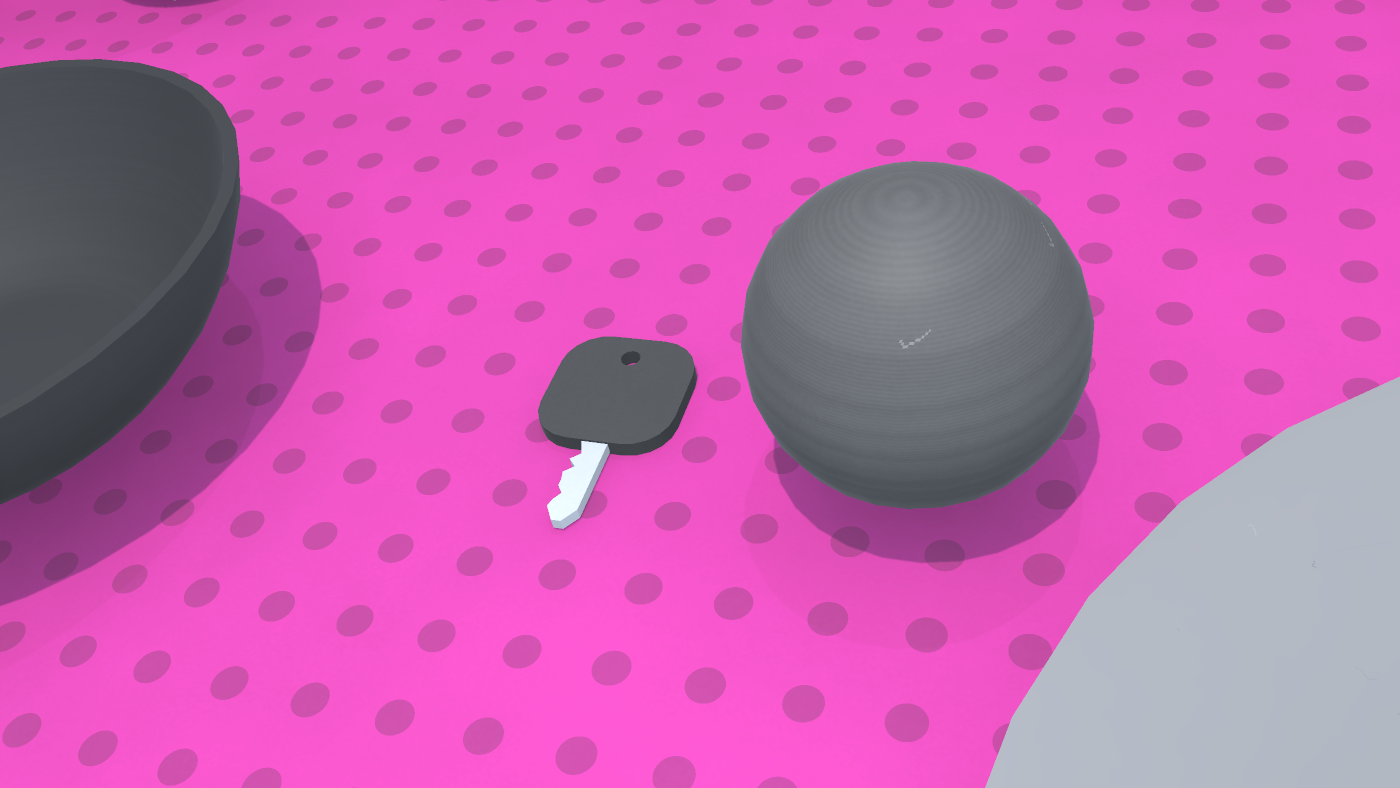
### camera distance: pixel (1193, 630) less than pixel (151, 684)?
Yes

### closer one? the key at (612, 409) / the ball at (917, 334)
The ball

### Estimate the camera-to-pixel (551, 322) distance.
28.1 centimetres

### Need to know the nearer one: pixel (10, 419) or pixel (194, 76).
Pixel (10, 419)

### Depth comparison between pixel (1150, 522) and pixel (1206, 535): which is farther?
Pixel (1150, 522)

